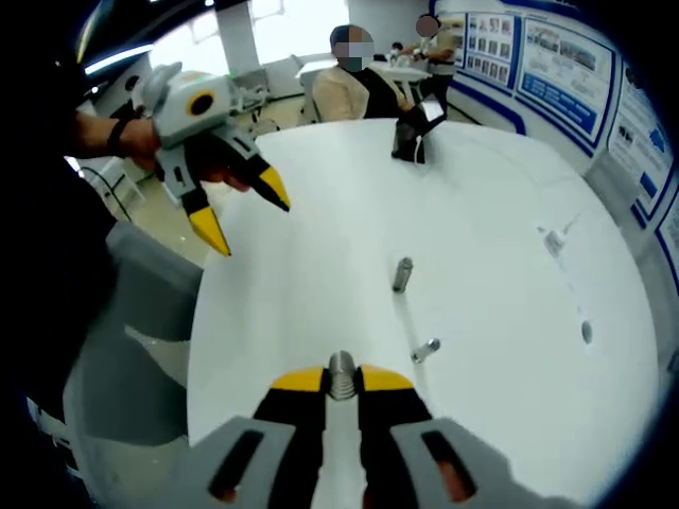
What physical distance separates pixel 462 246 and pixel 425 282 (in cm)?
8.6

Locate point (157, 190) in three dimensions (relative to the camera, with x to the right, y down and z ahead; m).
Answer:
(-2.444, -0.955, 2.062)

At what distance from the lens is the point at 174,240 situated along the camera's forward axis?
1.481 m

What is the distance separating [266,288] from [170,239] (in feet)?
6.143

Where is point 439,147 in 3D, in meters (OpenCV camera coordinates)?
(0.229, -0.273, 0.444)

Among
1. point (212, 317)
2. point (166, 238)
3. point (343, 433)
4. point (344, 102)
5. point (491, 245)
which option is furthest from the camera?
point (166, 238)

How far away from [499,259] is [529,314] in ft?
0.308

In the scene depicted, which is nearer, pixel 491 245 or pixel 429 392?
pixel 429 392

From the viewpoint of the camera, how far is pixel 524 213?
1.038 ft

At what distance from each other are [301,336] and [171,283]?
213 mm

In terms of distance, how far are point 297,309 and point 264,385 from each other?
97mm

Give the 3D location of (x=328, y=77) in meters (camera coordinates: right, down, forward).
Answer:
(-0.062, -0.774, 0.695)

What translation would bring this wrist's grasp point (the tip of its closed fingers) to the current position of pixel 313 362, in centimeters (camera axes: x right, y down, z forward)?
(-3.5, 4.2, 9.1)

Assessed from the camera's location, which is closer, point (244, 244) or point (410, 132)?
point (244, 244)

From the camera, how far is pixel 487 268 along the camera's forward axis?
0.261 m

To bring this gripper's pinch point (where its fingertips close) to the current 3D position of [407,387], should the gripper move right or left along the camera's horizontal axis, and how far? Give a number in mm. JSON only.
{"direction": "right", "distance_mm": 23}

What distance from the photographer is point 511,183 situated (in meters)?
0.366

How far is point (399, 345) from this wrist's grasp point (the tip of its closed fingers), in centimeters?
11.3

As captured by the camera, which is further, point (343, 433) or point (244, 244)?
point (244, 244)

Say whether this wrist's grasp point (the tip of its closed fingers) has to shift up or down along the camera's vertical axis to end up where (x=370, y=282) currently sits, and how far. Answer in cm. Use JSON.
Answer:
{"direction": "up", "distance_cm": 3.8}

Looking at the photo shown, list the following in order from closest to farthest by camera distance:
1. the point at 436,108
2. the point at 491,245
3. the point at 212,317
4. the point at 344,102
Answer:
1. the point at 212,317
2. the point at 491,245
3. the point at 436,108
4. the point at 344,102

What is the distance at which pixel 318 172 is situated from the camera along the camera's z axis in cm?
40.3

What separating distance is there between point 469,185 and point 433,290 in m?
0.252

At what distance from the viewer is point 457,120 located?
2274 millimetres

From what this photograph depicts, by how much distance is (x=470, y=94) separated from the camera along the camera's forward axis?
2079mm

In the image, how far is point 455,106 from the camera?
251.3 centimetres

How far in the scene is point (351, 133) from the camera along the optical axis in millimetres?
502
